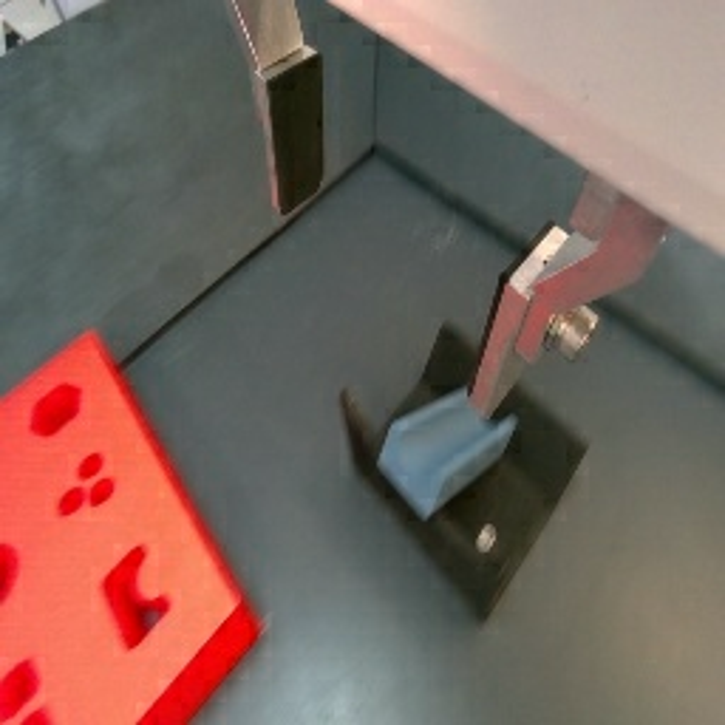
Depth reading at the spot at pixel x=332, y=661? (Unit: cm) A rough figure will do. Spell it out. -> twenty-eight centimetres
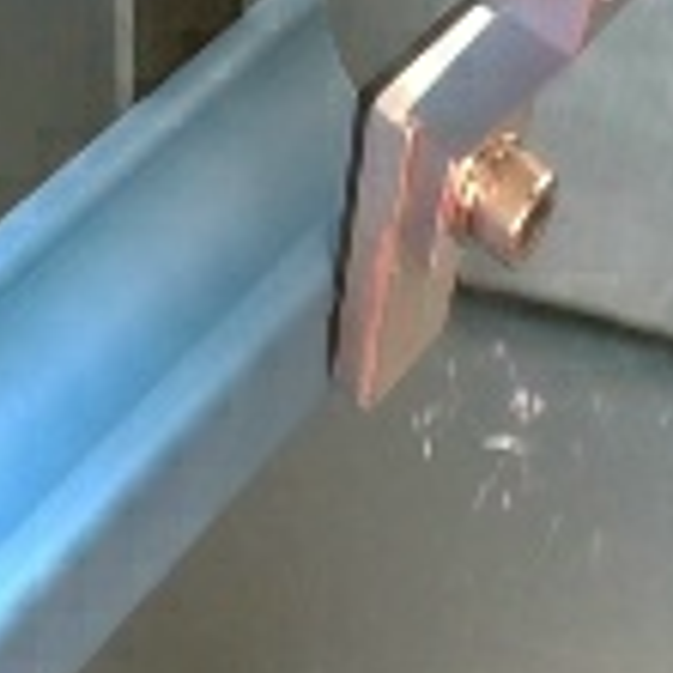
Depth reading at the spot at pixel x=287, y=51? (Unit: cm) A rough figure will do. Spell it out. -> sixteen centimetres
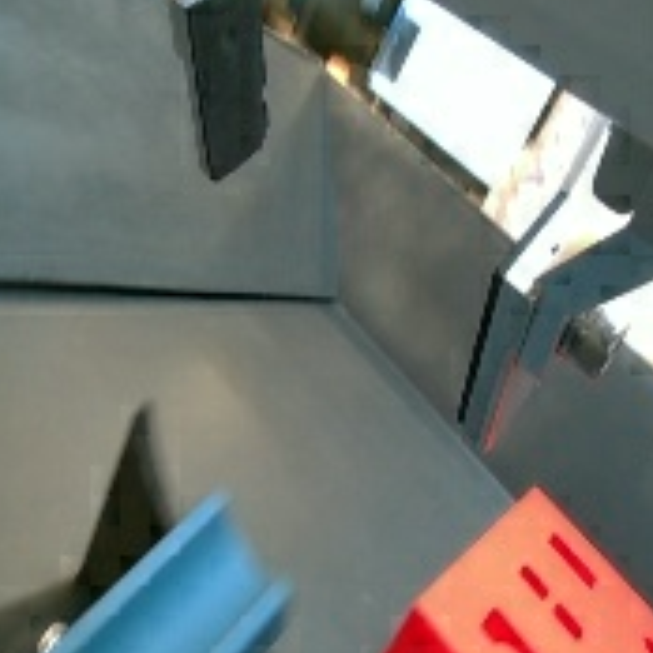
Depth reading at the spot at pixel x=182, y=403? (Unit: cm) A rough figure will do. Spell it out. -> thirty-seven centimetres
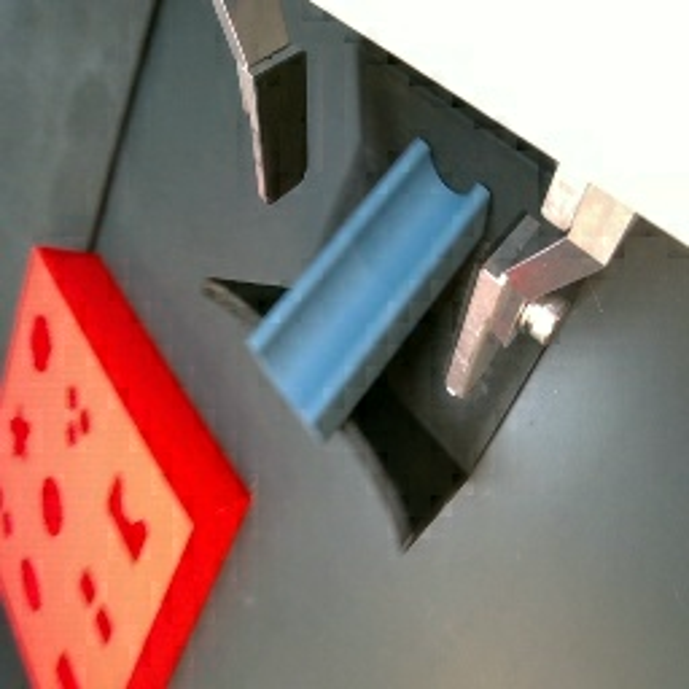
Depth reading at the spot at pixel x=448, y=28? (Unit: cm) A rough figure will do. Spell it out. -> seven centimetres
